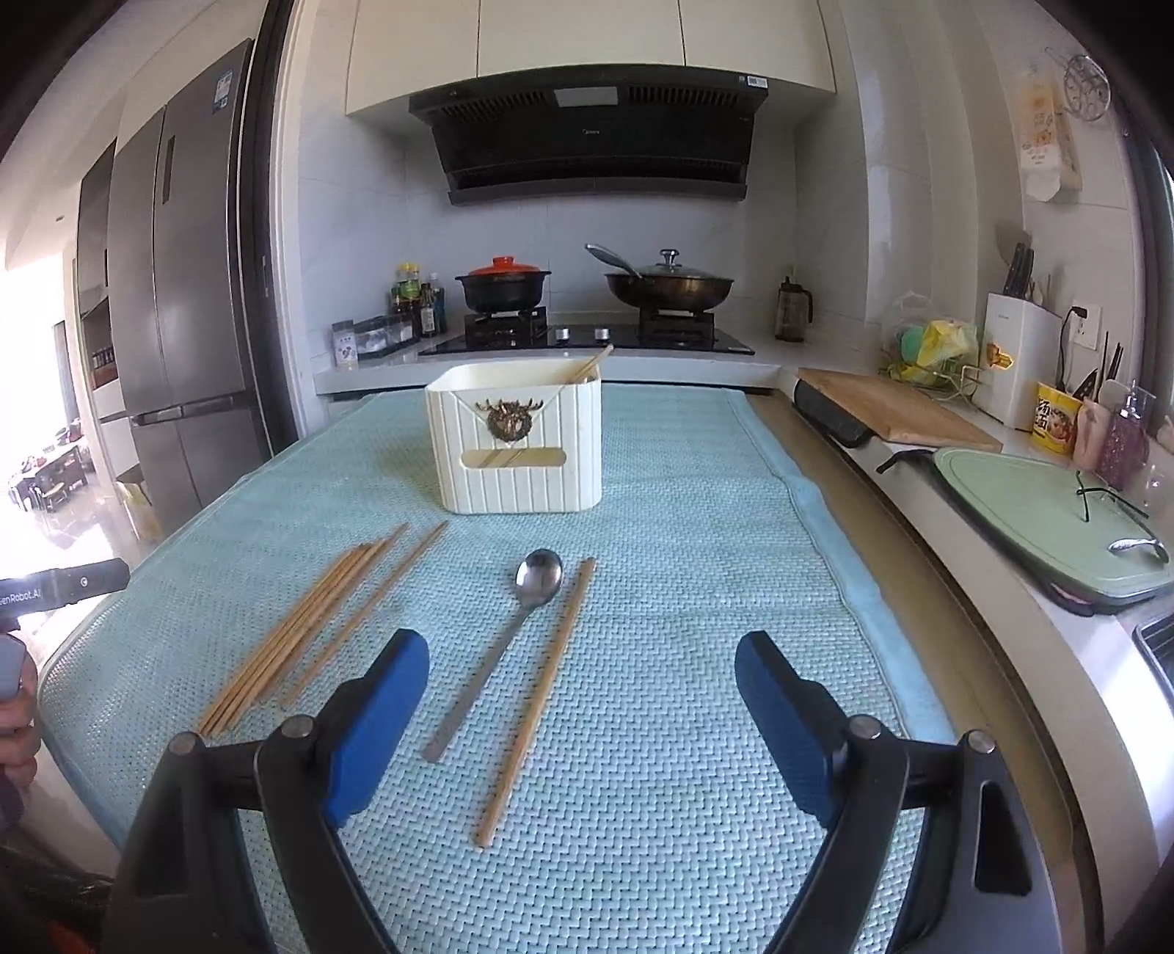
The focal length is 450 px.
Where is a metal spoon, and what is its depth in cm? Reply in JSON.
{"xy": [540, 574], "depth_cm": 32.3}
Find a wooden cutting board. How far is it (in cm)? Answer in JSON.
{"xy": [894, 409], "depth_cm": 48.9}
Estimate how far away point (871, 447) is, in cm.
44.8
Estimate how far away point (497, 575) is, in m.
0.352
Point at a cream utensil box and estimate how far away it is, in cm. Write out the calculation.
Position in the image: (515, 435)
Edges: (431, 438), (600, 434)
Apparent span = √((600 − 431)² + (438 − 434)²) = 169 px
Actual span ≈ 15.7 cm
Distance from the camera = focal length × actual span ÷ apparent span = 450 × 15.7 ÷ 169 = 41.8 cm
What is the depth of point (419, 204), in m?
1.175
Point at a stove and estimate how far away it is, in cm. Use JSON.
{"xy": [519, 329], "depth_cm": 106.3}
